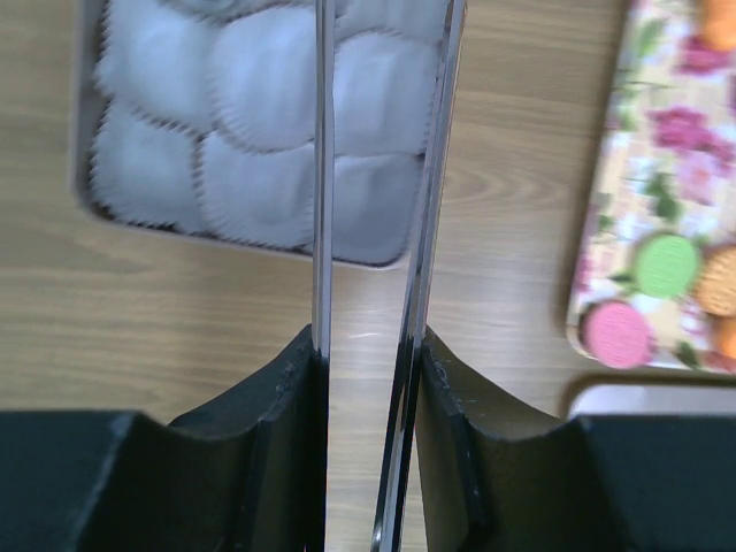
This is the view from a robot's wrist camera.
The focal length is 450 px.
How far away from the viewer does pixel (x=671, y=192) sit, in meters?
About 0.299 meters
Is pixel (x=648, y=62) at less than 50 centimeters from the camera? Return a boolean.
True
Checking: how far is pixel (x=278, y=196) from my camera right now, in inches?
About 11.2 inches
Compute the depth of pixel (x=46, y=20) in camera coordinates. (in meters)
About 0.263 meters
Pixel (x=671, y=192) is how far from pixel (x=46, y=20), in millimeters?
About 405 millimeters
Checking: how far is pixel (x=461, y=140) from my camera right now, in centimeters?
About 29.0 centimeters
